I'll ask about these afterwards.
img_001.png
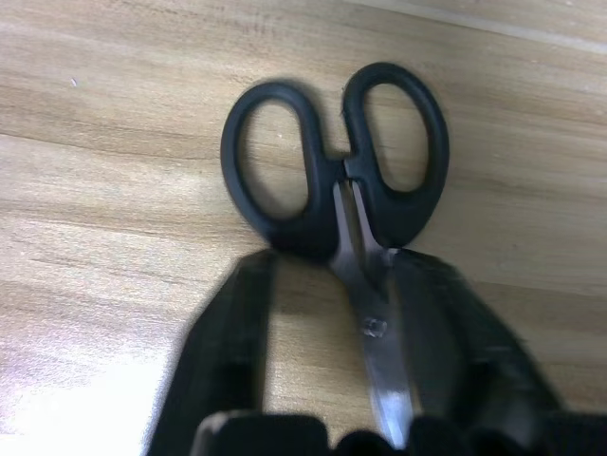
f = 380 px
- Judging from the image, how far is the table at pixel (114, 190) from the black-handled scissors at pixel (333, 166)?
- About 6.4 cm
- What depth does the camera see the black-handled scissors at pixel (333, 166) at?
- About 10.9 cm
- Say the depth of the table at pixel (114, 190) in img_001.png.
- About 10.8 cm
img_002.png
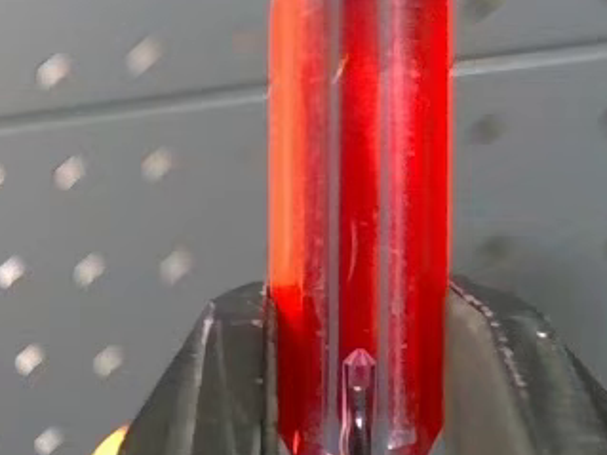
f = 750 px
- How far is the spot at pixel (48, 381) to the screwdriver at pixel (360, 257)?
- About 11.7 cm
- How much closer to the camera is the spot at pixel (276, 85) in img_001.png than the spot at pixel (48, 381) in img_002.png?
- 7.2 cm
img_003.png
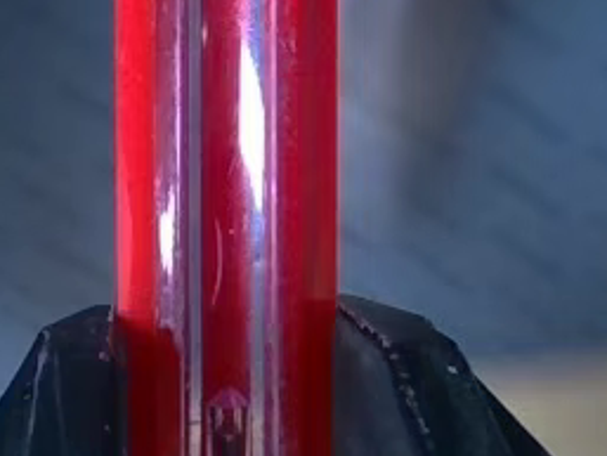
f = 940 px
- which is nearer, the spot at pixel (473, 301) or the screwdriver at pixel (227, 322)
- The screwdriver at pixel (227, 322)
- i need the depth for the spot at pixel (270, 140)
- About 9.7 cm
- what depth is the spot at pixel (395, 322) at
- About 9.8 cm
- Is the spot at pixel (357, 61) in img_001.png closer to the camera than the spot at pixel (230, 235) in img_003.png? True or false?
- False
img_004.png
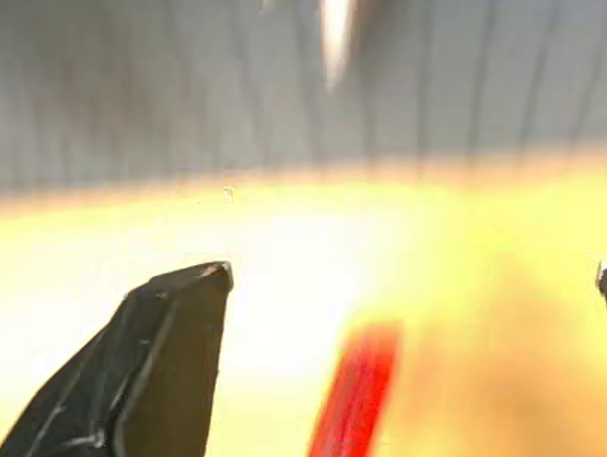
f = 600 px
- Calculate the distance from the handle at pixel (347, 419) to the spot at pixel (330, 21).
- About 15.0 cm
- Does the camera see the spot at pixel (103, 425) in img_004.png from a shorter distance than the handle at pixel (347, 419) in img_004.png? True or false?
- True
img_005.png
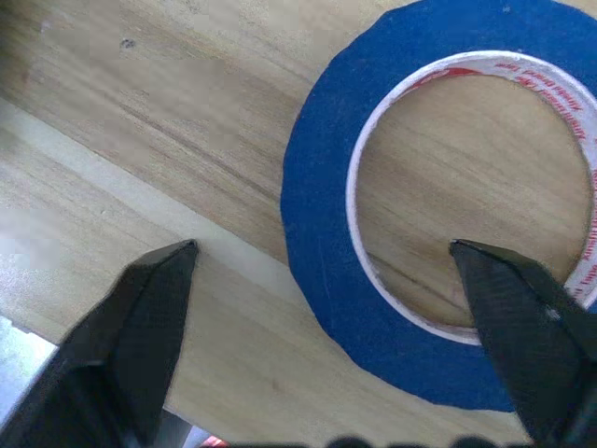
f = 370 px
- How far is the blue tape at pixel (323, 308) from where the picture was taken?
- About 10.2 cm
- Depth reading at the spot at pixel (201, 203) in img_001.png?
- About 11.0 cm
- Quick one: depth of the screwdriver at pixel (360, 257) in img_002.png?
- About 9.2 cm
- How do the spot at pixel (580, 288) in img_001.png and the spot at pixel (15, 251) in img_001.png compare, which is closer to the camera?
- The spot at pixel (15, 251) in img_001.png
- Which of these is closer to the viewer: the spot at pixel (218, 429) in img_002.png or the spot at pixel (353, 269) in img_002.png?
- The spot at pixel (218, 429) in img_002.png
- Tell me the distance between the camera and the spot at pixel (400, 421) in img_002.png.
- About 9.5 cm
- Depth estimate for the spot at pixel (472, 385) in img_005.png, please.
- About 10.2 cm
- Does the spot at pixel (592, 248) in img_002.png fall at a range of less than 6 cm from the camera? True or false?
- False
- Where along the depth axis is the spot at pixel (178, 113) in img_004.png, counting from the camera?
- About 25.6 cm
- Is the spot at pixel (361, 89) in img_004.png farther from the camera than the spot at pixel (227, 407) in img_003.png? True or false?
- True
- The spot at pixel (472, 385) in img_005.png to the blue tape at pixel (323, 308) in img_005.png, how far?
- About 4.7 cm
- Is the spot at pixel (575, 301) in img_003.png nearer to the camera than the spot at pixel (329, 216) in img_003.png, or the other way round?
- The spot at pixel (329, 216) in img_003.png
